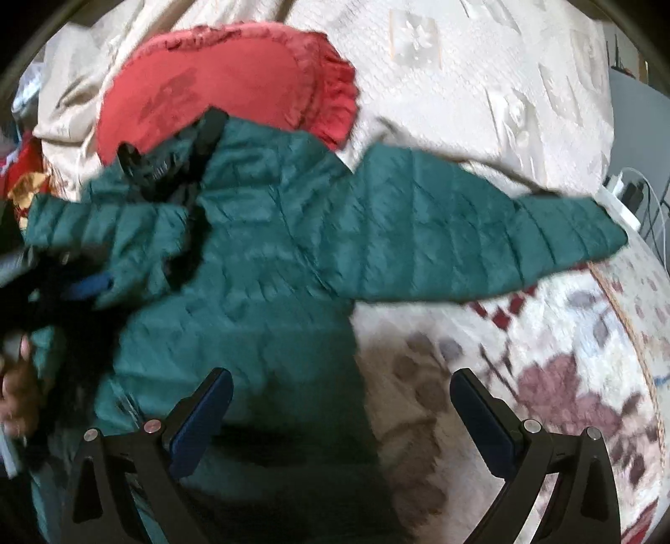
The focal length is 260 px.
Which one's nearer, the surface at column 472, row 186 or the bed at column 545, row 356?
The bed at column 545, row 356.
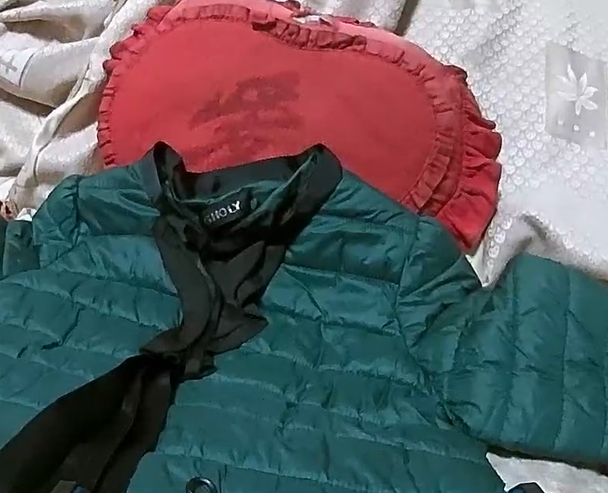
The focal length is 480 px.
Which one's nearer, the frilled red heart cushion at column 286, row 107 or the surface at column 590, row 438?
The surface at column 590, row 438.
